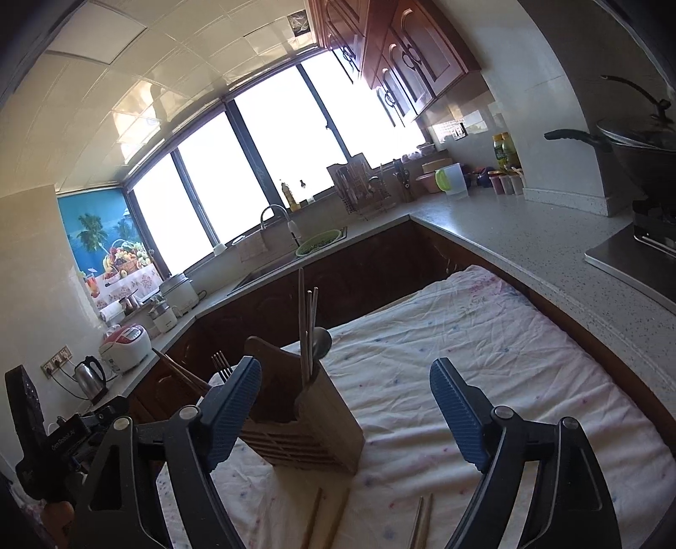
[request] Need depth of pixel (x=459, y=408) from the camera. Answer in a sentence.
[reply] The photo places pixel (x=459, y=408) at a depth of 7.8 cm.
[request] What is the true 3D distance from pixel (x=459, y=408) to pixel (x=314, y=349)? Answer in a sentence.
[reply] The segment joining pixel (x=459, y=408) and pixel (x=314, y=349) has a length of 19.4 cm.
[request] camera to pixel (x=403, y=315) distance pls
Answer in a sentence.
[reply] In this image, the depth of pixel (x=403, y=315) is roughly 52.2 cm.
